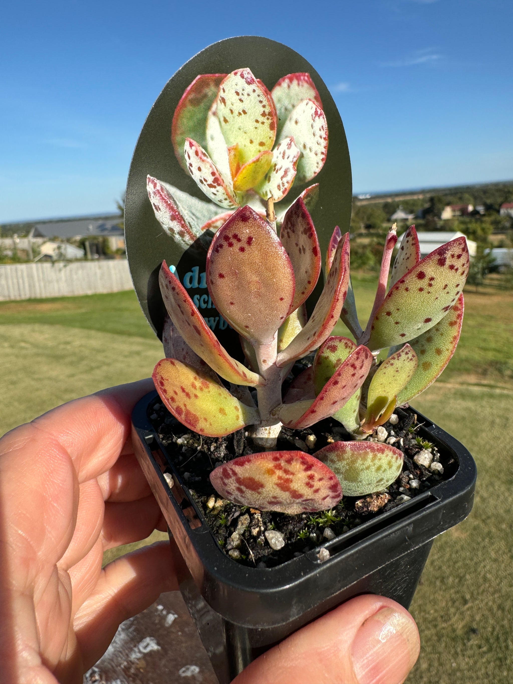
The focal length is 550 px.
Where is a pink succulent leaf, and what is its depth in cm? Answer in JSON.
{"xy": [250, 275], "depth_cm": 12.0}
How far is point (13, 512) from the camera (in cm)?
14.2
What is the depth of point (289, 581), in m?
0.123
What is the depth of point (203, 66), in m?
0.160
